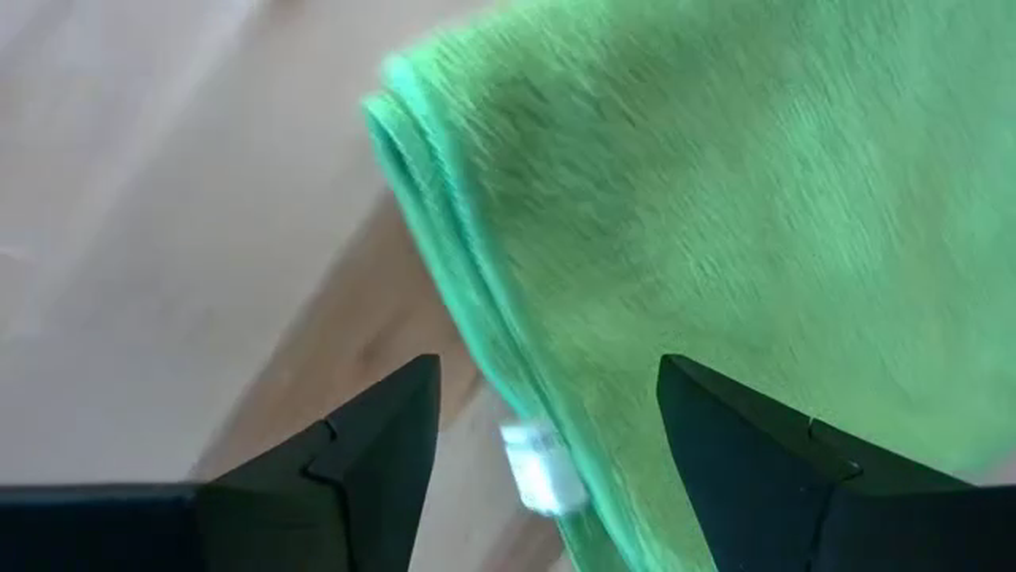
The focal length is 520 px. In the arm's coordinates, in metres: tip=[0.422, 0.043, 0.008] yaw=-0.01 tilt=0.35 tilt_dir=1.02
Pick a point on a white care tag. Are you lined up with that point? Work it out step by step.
White care tag: at (551, 490)
Spot straight below the gripper: (547, 370)
Error right in the picture: about 0.002 m
Error up in the picture: about -0.029 m
Picture right, in the arm's axes = (cos(yaw), sin(yaw)) = (cos(-0.01), sin(-0.01)) = (1.000, -0.010)
Picture up, in the arm's axes = (-sin(yaw), cos(yaw)) = (0.010, 1.000)
Move = error right * picture right + error up * picture up = 0.002 * (1.000, -0.010) + (-0.029) * (0.010, 1.000) = (0.002, -0.029) m
New position = tip + move = (0.422, 0.043) + (0.002, -0.029) = (0.424, 0.014) m
Distance to move = sqrt(0.002^2 + (-0.029)^2) = 0.029 m
Lined up (within 0.02 m)? 0.029 >= 0.02, so no
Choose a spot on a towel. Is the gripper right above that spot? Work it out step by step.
Towel: at (704, 175)
Spot straight below the gripper: (547, 370)
Error right in the picture: about 0.043 m
Error up in the picture: about 0.047 m
Picture right, in the arm's axes = (cos(yaw), sin(yaw)) = (cos(-0.01), sin(-0.01)) = (1.000, -0.010)
Picture up, in the arm's axes = (-sin(yaw), cos(yaw)) = (0.010, 1.000)
Move = error right * picture right + error up * picture up = 0.043 * (1.000, -0.010) + 0.047 * (0.010, 1.000) = (0.043, 0.047) m
New position = tip + move = (0.422, 0.043) + (0.043, 0.047) = (0.465, 0.090) m
Distance to move = sqrt(0.043^2 + 0.047^2) = 0.064 m
Lined up (within 0.02 m)? 0.064 >= 0.02, so no
